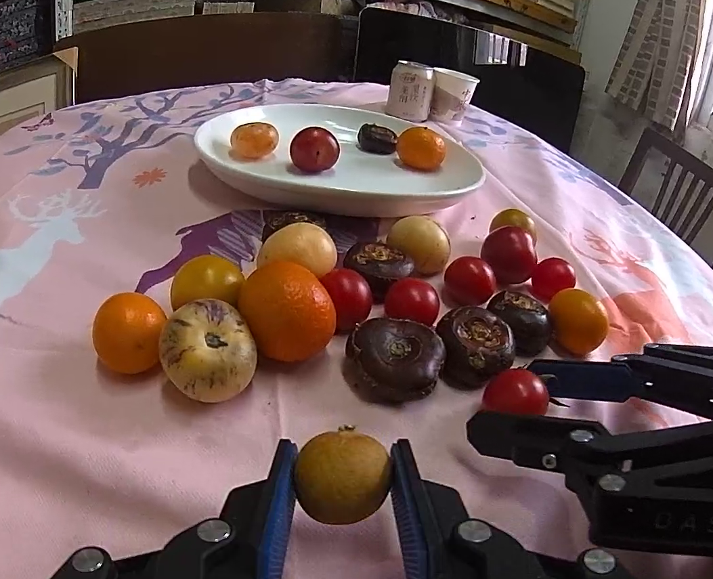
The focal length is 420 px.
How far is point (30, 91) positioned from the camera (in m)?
0.854

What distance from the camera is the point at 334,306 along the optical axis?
200mm

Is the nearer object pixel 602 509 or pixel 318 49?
pixel 602 509

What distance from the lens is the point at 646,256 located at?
0.368 metres

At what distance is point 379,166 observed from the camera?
0.390m

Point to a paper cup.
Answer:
(455, 96)

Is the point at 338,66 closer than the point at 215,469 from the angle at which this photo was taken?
No

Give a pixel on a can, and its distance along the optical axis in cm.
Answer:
(409, 91), 57.1 cm

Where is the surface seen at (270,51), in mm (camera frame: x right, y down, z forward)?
(-257, -759, 1143)

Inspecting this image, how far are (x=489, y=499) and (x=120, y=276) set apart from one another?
22.8 cm

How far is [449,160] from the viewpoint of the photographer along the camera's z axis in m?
0.402

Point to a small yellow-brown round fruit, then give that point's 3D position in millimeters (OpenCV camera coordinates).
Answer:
(343,479), at (-3, 49, 100)

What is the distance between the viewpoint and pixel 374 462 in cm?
10.5

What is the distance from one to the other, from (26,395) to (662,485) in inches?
9.37

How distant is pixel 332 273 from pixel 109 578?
6.75 inches

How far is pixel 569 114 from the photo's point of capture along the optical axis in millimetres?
1483

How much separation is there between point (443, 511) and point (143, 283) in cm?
20.6

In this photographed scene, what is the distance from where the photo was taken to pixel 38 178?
1.068ft

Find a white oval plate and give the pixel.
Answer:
(349,189)

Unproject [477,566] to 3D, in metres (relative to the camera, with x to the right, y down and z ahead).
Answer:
(0.024, 0.051, 0.064)

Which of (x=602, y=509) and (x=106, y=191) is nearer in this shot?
(x=602, y=509)
